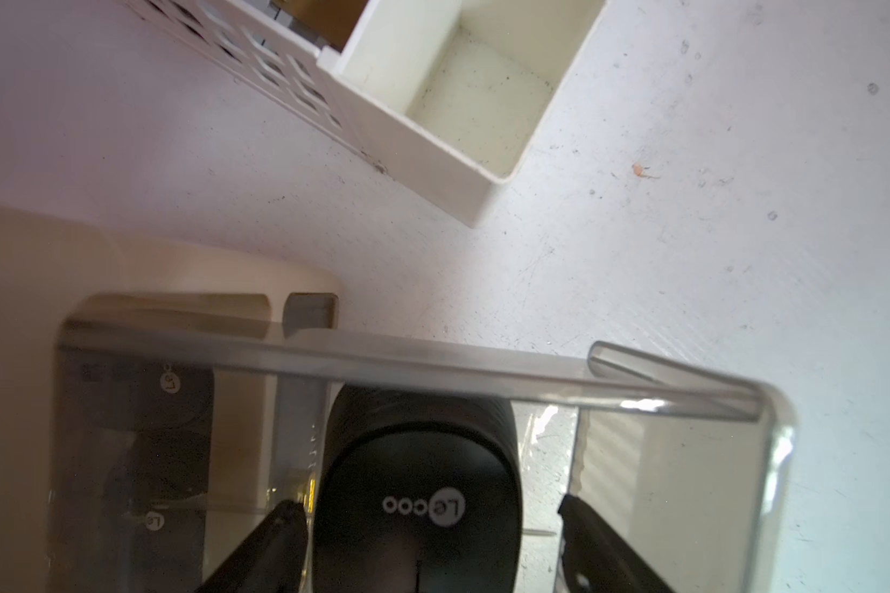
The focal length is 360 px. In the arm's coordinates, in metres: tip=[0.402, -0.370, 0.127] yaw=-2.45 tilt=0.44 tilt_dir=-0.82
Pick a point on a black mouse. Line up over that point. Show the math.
Black mouse: pixel (418, 503)
Spot straight below the gripper: (428, 522)
Error right in the picture ≈ -0.002 m
Error up in the picture ≈ 0.007 m
Picture right, in the arm's axes = (cos(yaw), sin(yaw)) = (cos(-2.45), sin(-2.45)) = (-0.770, -0.638)
Picture up, in the arm's axes = (-sin(yaw), cos(yaw)) = (0.638, -0.770)
Move = error right * picture right + error up * picture up = -0.002 * (-0.770, -0.638) + 0.007 * (0.638, -0.770) = (0.006, -0.004) m
New position = tip + move = (0.402, -0.370) + (0.006, -0.004) = (0.408, -0.374) m
Distance to move = sqrt(0.006^2 + (-0.004)^2) = 0.007 m
Lined up already (within 0.02 m)? 0.007 < 0.02, so yes
